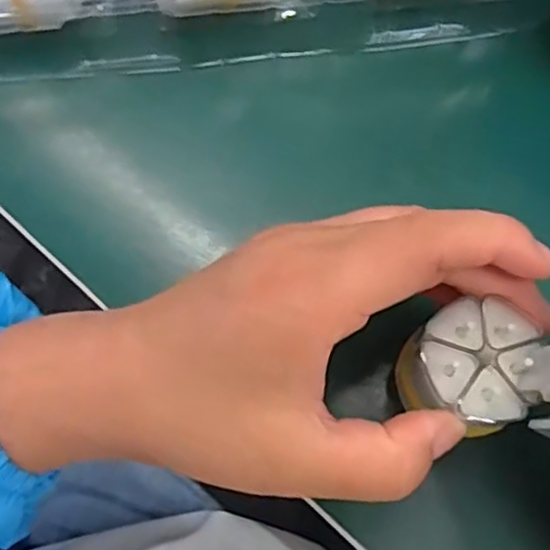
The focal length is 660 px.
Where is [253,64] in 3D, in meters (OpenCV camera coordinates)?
(-0.010, -0.100, 0.306)

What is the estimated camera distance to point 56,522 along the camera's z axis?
39.7 cm

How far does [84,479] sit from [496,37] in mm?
342

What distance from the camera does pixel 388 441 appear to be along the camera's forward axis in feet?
0.626

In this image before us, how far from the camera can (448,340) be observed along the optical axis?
20.6cm

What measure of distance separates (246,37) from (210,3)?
2.2 cm

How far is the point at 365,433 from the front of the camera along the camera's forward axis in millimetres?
193

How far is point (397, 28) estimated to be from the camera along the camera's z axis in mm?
301

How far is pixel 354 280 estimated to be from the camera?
0.177 m

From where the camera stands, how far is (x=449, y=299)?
211mm

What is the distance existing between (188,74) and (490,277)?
180 millimetres

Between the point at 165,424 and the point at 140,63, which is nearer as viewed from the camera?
the point at 165,424

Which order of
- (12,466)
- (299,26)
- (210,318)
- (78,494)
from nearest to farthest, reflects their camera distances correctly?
(210,318), (12,466), (299,26), (78,494)

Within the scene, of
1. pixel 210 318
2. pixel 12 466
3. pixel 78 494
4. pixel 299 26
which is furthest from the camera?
pixel 78 494

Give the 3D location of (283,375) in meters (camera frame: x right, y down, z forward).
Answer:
(0.002, 0.027, 0.180)

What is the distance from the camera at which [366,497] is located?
19.1cm

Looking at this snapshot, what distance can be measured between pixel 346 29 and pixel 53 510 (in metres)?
0.318

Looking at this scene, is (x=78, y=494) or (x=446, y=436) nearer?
(x=446, y=436)

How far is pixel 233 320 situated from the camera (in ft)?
0.615

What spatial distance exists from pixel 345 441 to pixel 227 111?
18.7 centimetres

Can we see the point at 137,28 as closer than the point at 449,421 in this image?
No

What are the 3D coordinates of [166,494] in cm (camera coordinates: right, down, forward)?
(-6.6, 13.3, 41.2)

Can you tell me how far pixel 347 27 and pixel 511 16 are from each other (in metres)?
0.079
